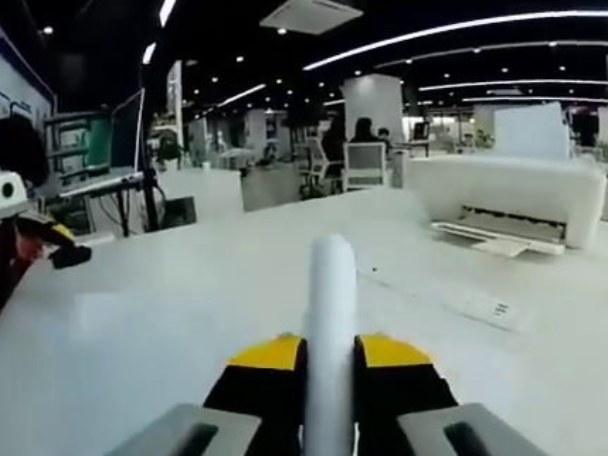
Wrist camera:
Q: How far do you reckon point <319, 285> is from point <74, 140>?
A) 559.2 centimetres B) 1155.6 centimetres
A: A)
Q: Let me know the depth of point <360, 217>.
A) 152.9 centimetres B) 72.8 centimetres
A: B)
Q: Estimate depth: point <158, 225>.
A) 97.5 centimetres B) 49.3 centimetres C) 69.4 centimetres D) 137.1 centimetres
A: A)
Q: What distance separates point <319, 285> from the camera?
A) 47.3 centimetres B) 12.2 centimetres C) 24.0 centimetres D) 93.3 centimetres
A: B)
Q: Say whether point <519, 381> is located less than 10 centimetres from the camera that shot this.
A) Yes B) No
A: B)
